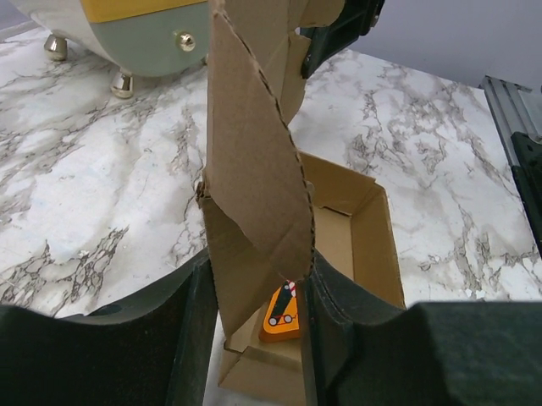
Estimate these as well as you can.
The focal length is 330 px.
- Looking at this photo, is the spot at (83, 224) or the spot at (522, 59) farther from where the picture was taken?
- The spot at (522, 59)
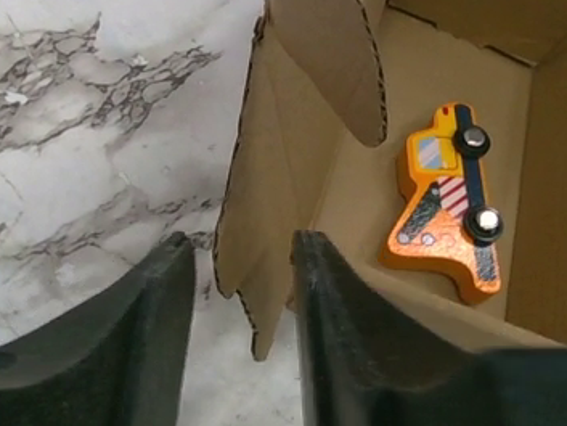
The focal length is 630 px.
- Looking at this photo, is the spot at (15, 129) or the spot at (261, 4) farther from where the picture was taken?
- The spot at (261, 4)
